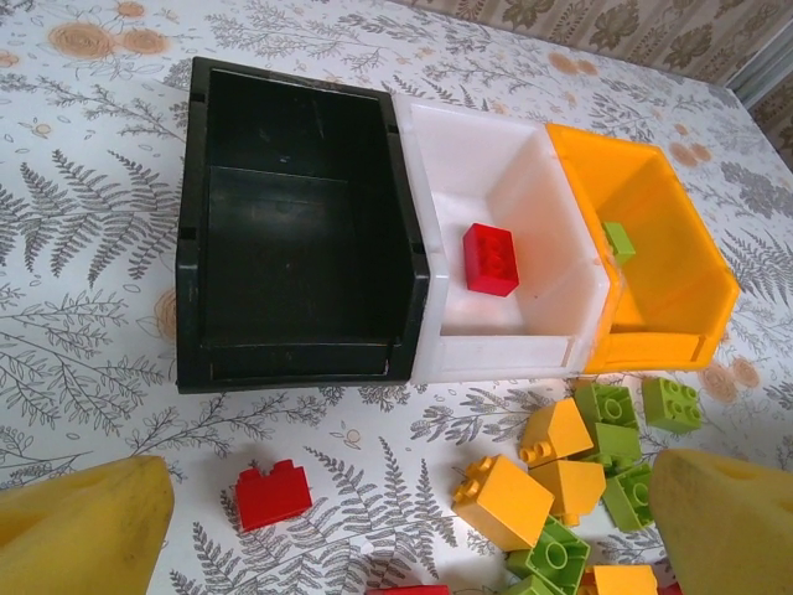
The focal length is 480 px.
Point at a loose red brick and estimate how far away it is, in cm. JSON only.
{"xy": [274, 495], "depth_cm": 21.8}
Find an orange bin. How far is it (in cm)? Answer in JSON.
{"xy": [675, 299], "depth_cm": 37.8}
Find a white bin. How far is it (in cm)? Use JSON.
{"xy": [521, 186], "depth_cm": 36.8}
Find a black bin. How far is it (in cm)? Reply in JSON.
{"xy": [299, 248], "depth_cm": 32.2}
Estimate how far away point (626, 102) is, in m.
0.592
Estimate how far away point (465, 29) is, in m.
0.546
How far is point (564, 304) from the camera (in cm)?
32.0
